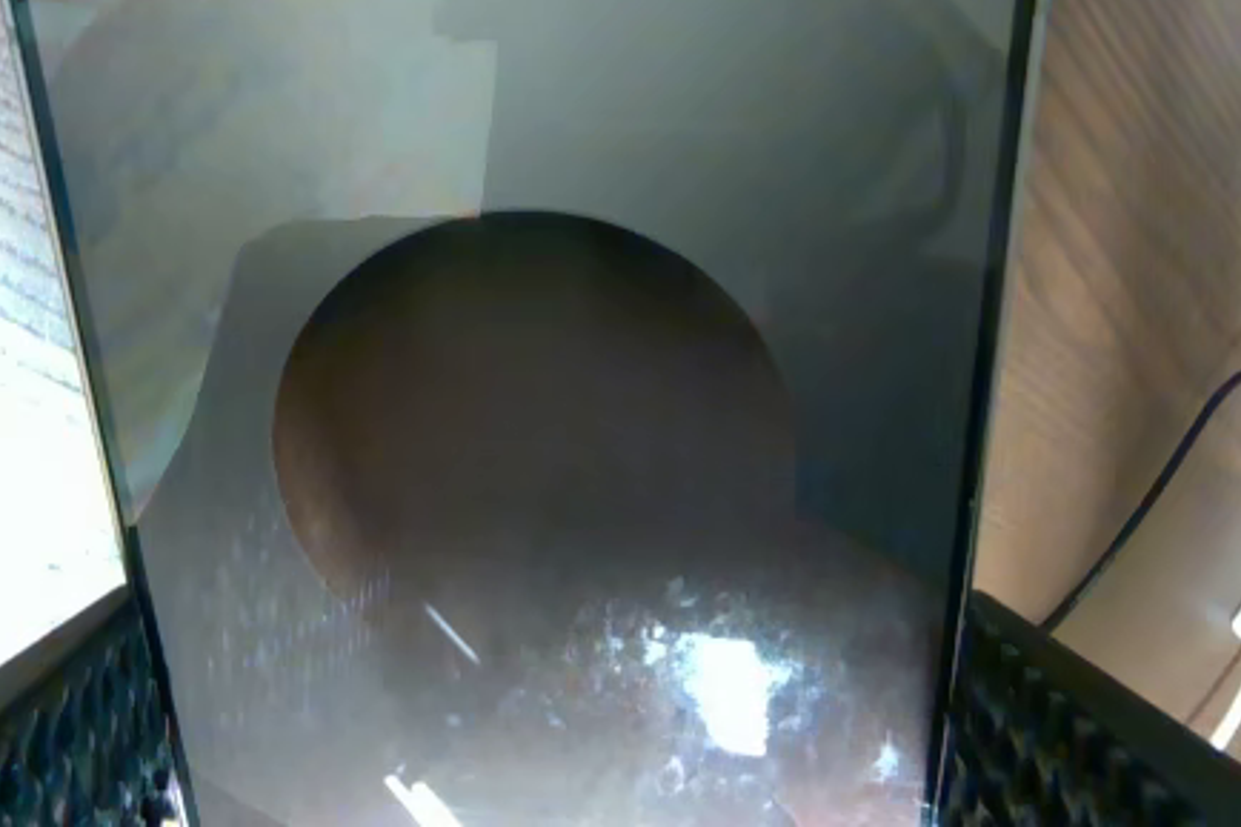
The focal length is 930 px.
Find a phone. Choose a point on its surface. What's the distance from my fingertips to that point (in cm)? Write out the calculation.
Where the fingertips would meet: pixel (563, 643), depth ≈ 9.5 cm
Phone: pixel (530, 93), depth ≈ 6.7 cm
Ahead = object depth − fingertip depth = 6.7 − 9.5 = -2.8 cm
Right of the fingertips ≈ -0.2 cm
Down from the fingertips ≈ -5.0 cm
Total distance = √(ahead² + right² + down²) = √((-2.8)² + (-0.2)² + (-5.0)²) = 5.7 cm
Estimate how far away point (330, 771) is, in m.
0.088
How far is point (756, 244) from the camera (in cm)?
7.0
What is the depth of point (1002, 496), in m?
0.389
